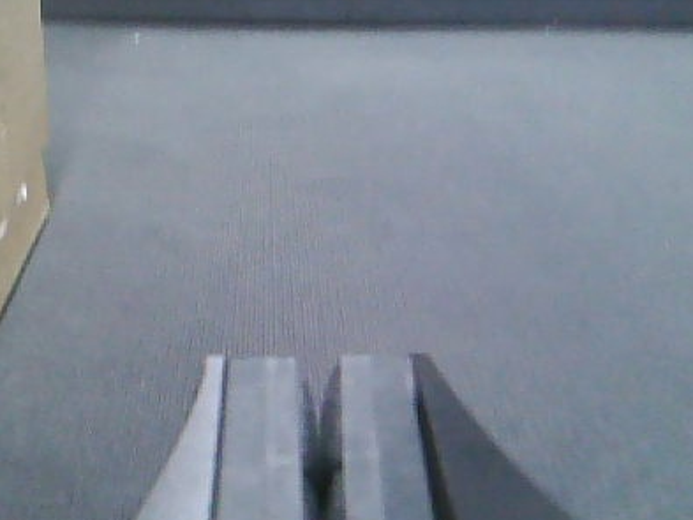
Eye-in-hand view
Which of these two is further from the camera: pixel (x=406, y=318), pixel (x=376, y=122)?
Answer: Pixel (x=376, y=122).
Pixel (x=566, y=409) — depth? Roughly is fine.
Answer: About 38 centimetres.
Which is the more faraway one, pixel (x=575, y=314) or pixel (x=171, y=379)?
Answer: Pixel (x=575, y=314).
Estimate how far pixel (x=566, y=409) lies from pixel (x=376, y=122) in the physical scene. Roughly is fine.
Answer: About 36 centimetres.
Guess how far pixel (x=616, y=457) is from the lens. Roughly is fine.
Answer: About 36 centimetres.
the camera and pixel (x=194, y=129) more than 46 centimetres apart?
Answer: Yes.
